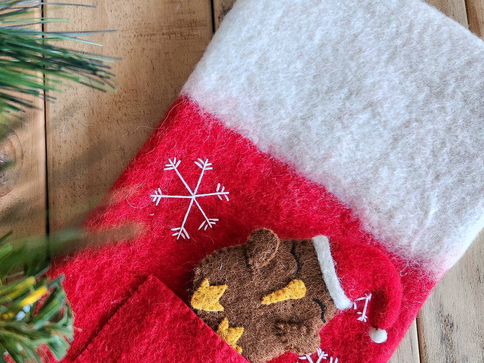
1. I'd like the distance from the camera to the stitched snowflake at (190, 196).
approximately 41.2 cm
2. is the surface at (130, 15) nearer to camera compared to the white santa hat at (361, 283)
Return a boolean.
false
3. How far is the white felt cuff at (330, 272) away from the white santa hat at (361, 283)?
approximately 1.8 cm
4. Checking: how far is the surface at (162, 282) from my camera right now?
approximately 40.6 cm
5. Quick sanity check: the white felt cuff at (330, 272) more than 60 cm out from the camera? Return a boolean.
false
